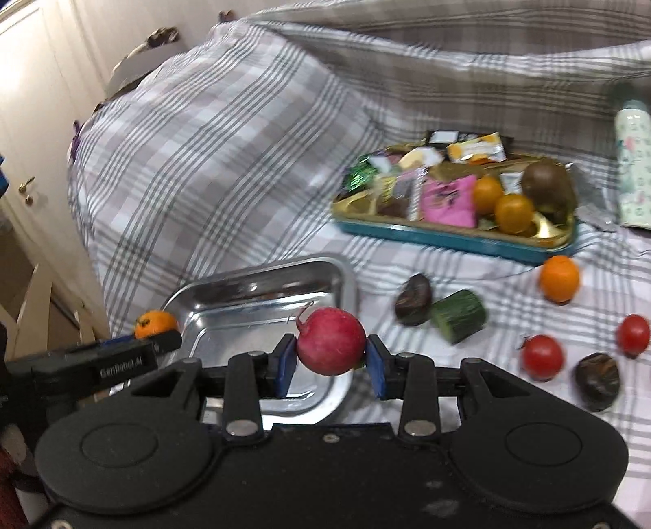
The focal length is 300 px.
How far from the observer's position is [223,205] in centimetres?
37.4

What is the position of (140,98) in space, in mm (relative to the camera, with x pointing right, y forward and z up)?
(-307, 354, 267)

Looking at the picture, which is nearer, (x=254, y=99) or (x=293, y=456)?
(x=293, y=456)

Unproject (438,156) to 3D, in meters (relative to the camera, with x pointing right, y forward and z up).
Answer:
(0.137, 0.362, 0.144)

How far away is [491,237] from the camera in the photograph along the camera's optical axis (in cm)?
26.5

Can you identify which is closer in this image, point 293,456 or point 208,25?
point 293,456

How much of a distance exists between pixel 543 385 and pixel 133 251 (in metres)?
0.453

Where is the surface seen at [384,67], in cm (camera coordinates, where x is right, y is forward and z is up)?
(7.6, 38.6, 30.4)

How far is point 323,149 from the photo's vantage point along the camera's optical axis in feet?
1.442

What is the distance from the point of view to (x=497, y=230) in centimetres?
26.3

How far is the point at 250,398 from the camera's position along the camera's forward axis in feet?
0.218

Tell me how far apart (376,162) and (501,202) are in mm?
194

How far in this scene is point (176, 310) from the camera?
1.138 ft

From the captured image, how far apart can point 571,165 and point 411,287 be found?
0.293 metres

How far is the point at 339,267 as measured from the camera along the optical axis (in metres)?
0.289

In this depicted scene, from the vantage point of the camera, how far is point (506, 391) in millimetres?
70

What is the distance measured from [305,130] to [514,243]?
33.0 cm

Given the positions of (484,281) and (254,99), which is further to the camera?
(254,99)

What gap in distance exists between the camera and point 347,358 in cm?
11.9

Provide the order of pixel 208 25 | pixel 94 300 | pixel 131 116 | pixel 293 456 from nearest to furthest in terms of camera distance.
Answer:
pixel 293 456 < pixel 131 116 < pixel 208 25 < pixel 94 300

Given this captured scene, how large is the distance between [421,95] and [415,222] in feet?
0.799

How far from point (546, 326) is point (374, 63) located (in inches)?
16.63

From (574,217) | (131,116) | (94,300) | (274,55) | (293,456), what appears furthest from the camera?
(94,300)
